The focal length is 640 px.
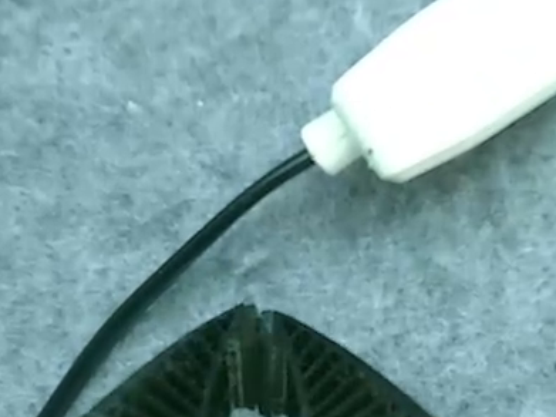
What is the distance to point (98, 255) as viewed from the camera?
131mm

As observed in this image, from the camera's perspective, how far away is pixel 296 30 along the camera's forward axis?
0.391 feet

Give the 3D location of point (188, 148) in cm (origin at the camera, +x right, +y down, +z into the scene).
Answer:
(-1.7, -1.2, 12.5)

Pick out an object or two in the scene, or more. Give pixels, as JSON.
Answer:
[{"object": "black cord", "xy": [174, 272]}]

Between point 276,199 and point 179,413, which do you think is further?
point 276,199

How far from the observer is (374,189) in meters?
0.12

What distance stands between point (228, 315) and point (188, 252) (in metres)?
0.01

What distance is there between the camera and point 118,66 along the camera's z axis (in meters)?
0.12

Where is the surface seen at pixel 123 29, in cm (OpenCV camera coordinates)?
(-2.9, -3.4, 12.2)

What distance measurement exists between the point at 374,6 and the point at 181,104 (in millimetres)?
41

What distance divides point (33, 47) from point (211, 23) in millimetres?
34

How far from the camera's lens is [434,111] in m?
0.09

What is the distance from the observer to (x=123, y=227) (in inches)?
5.10

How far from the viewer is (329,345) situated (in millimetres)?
111

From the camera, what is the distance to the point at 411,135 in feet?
0.31

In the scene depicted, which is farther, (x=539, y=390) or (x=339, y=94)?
(x=539, y=390)
